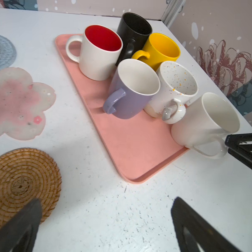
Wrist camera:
Straight-line range from the fingertips to the wicker round at pixel column 18, row 185: 17 centimeters.
